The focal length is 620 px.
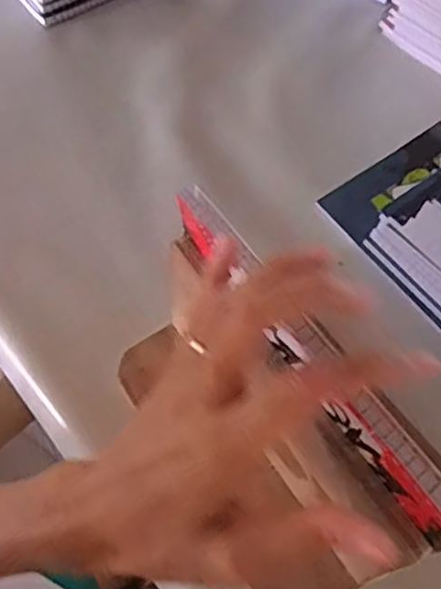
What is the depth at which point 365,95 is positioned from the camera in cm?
54.3

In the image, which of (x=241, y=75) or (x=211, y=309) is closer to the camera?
(x=211, y=309)

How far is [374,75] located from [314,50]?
59 mm

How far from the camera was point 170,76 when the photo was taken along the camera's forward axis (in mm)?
534

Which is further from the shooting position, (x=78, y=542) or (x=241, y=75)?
(x=241, y=75)

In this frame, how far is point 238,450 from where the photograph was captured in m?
0.235

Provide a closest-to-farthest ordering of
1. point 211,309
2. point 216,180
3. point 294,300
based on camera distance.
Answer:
point 294,300, point 211,309, point 216,180

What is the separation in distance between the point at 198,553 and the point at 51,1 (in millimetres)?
495

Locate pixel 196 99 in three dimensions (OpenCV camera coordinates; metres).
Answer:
(-0.021, -0.169, 0.525)

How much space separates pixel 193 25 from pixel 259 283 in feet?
1.364

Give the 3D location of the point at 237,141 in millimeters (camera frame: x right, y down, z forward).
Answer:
(14, -128, 513)

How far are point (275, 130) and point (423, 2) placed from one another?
175 mm

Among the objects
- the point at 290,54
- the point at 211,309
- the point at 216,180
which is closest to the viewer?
the point at 211,309

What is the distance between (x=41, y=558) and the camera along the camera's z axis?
0.274 m

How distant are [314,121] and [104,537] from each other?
0.384 metres

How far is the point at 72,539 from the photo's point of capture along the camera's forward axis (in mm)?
268

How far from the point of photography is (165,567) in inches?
9.85

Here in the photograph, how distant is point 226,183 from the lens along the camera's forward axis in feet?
1.630

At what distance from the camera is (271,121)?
0.524 metres

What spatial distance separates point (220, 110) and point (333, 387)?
13.92 inches

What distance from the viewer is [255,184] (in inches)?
19.62

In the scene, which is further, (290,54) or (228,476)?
(290,54)

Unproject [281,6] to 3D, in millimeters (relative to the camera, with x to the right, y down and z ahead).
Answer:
(59, -280, 591)
